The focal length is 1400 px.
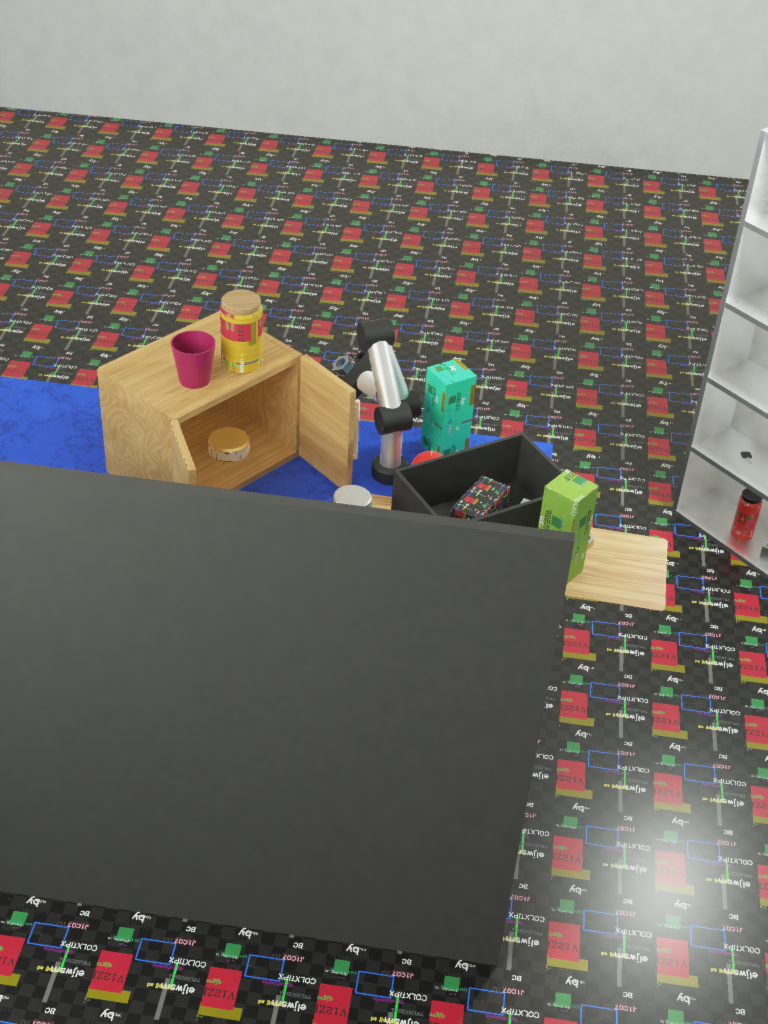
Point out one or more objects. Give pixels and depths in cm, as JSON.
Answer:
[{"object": "box", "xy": [448, 407], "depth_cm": 285.8}, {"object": "can", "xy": [229, 444], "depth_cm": 287.1}]

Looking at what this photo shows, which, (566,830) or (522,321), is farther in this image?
(522,321)

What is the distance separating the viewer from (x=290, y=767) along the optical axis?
2464 millimetres

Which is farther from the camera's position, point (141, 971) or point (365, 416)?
point (365, 416)

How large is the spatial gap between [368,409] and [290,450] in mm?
1291

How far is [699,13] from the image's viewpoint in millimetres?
5168

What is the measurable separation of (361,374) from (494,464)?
0.354 metres

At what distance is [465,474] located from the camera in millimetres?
2813

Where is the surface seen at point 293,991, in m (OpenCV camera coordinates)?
(-0.174, 0.920, 2.686)

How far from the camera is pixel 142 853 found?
2.681 meters

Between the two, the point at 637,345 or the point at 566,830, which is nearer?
the point at 566,830

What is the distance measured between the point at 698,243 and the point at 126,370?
3.002 meters

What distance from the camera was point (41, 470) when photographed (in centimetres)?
212.3

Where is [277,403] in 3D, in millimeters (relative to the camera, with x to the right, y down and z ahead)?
(-220, -224, 2890)

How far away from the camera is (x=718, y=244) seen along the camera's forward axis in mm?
5115

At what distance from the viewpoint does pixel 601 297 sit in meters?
4.776

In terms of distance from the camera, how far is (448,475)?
9.154 feet

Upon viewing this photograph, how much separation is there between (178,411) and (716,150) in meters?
3.558
